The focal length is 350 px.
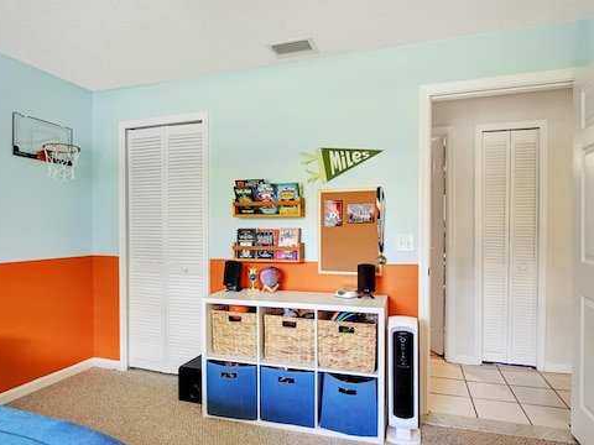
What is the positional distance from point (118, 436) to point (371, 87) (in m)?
2.73

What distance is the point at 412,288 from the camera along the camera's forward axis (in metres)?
2.33

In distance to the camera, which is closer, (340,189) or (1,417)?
(1,417)

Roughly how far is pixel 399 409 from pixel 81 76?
333 cm

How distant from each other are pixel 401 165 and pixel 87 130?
8.88 ft

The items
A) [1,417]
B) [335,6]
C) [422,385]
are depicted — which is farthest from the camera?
[422,385]

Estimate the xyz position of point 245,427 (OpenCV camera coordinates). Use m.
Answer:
(-0.32, 1.30, 2.23)

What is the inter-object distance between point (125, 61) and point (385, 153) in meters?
1.99

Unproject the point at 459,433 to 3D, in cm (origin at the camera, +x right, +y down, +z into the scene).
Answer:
(99, 128, 213)

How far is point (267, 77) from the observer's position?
2647 millimetres

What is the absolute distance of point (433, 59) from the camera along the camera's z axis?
2.30m

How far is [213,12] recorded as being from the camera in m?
1.99

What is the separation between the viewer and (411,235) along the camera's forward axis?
2327 millimetres

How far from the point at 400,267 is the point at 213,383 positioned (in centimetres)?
146

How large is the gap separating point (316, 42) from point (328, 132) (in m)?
0.59

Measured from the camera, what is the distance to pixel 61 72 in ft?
9.06

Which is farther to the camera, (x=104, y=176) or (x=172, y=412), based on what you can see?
(x=104, y=176)

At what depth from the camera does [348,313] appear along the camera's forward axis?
7.18 feet

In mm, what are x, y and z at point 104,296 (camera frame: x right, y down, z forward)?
(-1707, 654, 3130)

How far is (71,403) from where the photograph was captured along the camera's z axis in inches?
97.8

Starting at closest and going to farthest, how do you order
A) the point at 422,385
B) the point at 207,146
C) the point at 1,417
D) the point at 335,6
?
the point at 1,417 < the point at 335,6 < the point at 422,385 < the point at 207,146

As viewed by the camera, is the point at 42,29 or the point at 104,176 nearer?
the point at 42,29

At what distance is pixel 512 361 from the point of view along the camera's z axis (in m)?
3.14
